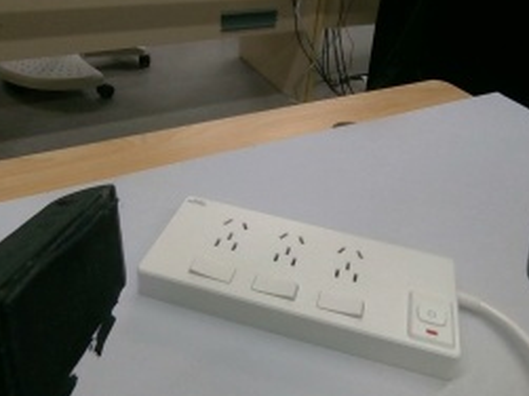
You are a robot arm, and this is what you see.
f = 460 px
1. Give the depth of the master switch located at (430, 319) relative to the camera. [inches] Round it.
Its depth is about 12in.
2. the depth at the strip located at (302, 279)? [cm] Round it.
Approximately 31cm.
